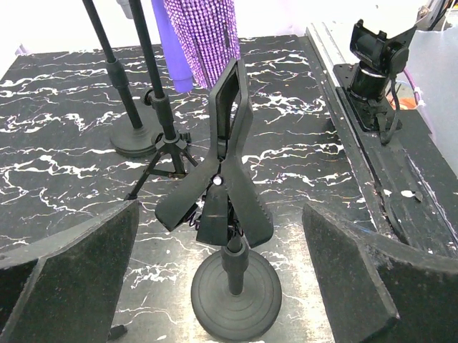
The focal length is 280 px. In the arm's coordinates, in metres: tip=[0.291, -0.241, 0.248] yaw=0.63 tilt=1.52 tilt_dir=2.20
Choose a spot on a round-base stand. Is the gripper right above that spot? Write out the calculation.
Round-base stand: pixel (242, 317)
Spot straight below the gripper: (220, 207)
Offset right in the image ≈ 0.011 m
Offset up in the image ≈ -0.013 m
Image right, in the arm's axes = (cos(yaw), sin(yaw)) = (cos(0.63), sin(0.63)) = (0.808, 0.589)
Image up, in the arm's axes = (-sin(yaw), cos(yaw)) = (-0.589, 0.808)
Move = offset right · image right + offset up · image up = 0.011 · (0.808, 0.589) + (-0.013) · (-0.589, 0.808) = (0.017, -0.004) m
New position = tip + move = (0.291, -0.241) + (0.017, -0.004) = (0.308, -0.245) m
Distance to move = √(0.017² + (-0.004)²) = 0.017 m
Lined up (within 0.02 m)? 0.017 < 0.02, so yes
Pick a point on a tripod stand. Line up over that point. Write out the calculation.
Tripod stand: pixel (170, 143)
Spot straight below the gripper: (220, 207)
Offset right in the image ≈ -0.075 m
Offset up in the image ≈ 0.174 m
Image right, in the arm's axes = (cos(yaw), sin(yaw)) = (cos(0.63), sin(0.63)) = (0.808, 0.589)
Image up, in the arm's axes = (-sin(yaw), cos(yaw)) = (-0.589, 0.808)
Move = offset right · image right + offset up · image up = -0.075 · (0.808, 0.589) + 0.174 · (-0.589, 0.808) = (-0.163, 0.096) m
New position = tip + move = (0.291, -0.241) + (-0.163, 0.096) = (0.128, -0.145) m
Distance to move = √((-0.163)² + 0.096²) = 0.189 m
Lined up before moving (within 0.02 m)? 0.189 ≥ 0.02, so no
